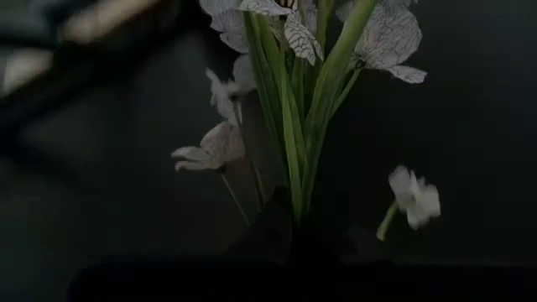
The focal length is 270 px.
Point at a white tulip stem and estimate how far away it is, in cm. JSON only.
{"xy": [392, 210], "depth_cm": 18.5}
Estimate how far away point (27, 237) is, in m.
0.280
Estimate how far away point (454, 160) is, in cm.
18.5
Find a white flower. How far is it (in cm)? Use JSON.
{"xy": [416, 195], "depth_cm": 18.4}
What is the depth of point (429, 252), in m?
0.170
